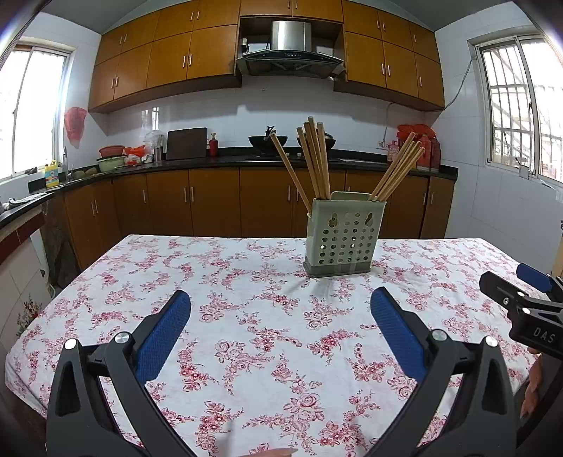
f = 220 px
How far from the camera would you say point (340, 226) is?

The camera is separated from point (340, 226) by 0.352 metres.

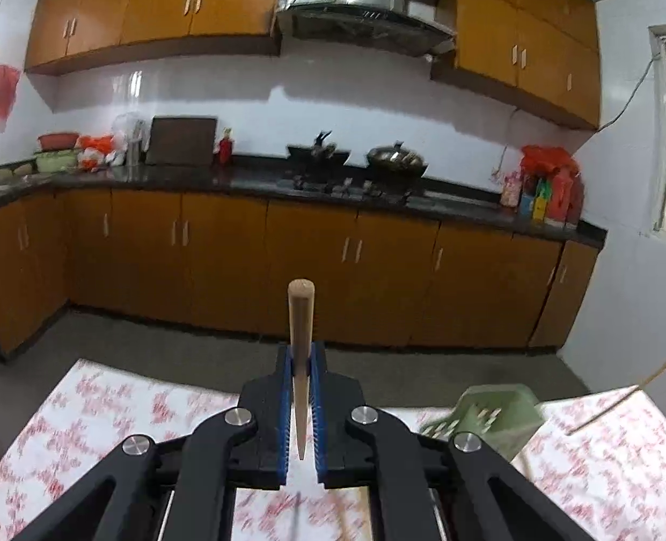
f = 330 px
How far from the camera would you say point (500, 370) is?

The camera is separated from point (500, 370) by 1.629 metres.

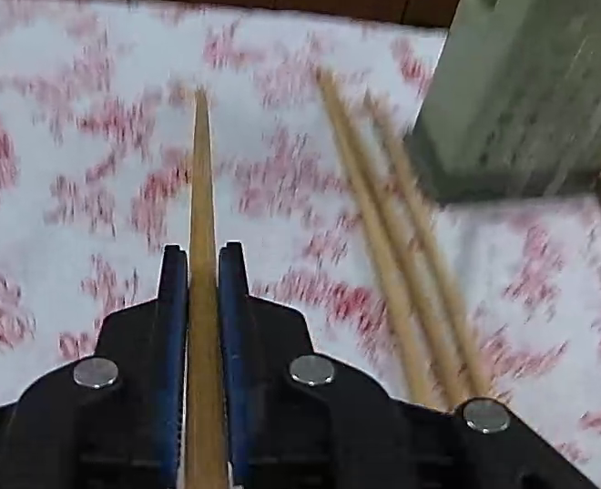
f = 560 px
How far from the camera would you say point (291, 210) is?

The camera is separated from point (291, 210) by 0.276 metres.

